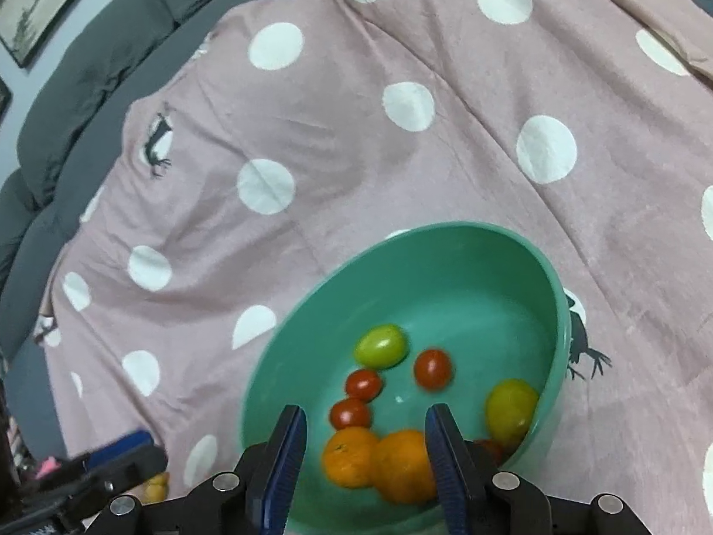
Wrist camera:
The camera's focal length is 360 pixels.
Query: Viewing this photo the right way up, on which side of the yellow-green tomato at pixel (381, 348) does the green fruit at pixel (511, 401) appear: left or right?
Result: Right
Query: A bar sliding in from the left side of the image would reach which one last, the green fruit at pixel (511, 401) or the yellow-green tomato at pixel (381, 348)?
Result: The green fruit
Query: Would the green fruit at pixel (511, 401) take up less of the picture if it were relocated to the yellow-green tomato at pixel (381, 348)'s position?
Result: Yes
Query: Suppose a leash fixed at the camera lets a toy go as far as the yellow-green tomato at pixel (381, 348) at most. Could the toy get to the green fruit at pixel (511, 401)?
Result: Yes
